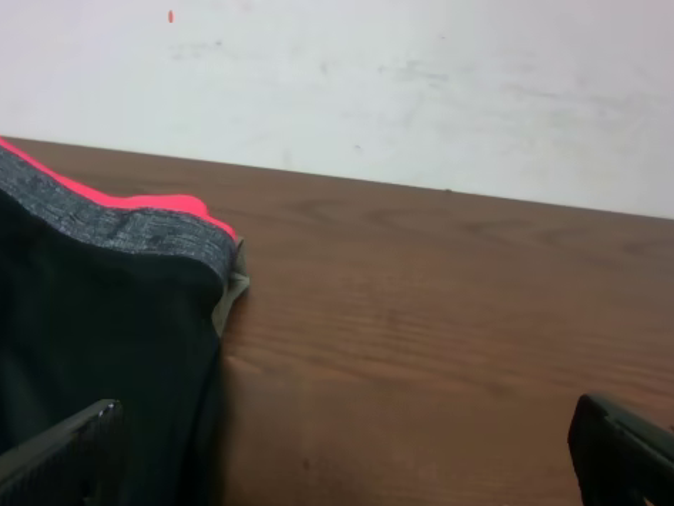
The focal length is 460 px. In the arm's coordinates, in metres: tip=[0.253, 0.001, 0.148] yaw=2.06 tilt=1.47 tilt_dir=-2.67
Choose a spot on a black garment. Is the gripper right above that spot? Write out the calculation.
Black garment: at (24, 328)
Spot straight below the gripper: below the image
Error right in the image ≈ -0.127 m
Error up in the image ≈ 0.088 m
Image right, in the arm's axes = (cos(yaw), sin(yaw)) = (cos(2.06), sin(2.06)) = (-0.470, 0.883)
Image up, in the arm's axes = (-sin(yaw), cos(yaw)) = (-0.883, -0.470)
Move = error right × image right + error up × image up = -0.127 × (-0.470, 0.883) + 0.088 × (-0.883, -0.470) = (-0.018, -0.154) m
Goal = tip + move = (0.253, 0.001) + (-0.018, -0.154) = (0.235, -0.153) m
Distance to move = √((-0.018)² + (-0.154)²) = 0.155 m
Lined up (within 0.02 m)? 0.155 ≥ 0.02, so no
